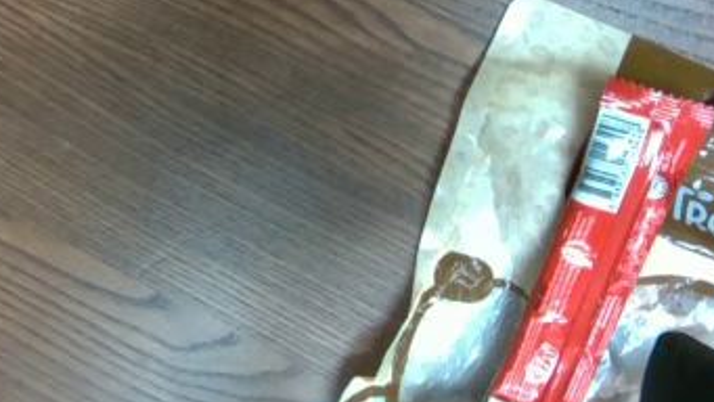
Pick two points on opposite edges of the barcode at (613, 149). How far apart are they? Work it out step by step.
Physical size ~ 3.2 cm
Opposite edges: (594, 205), (626, 114)
Size in pixels = sqrt((626 - 594)**2 + (205 - 114)**2) = 96 px
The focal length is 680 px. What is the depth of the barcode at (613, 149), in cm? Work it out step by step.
Distance from the camera = focal length * physical size / size in pixels = 680 * 3.2 / 96 = 22.7 cm
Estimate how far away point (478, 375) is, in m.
0.269
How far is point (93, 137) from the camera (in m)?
0.298
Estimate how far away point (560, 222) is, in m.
0.244
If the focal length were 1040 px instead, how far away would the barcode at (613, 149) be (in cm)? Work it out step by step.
Distance from the camera = focal length * physical size / size in pixels = 1040 * 3.2 / 96 = 34.7 cm
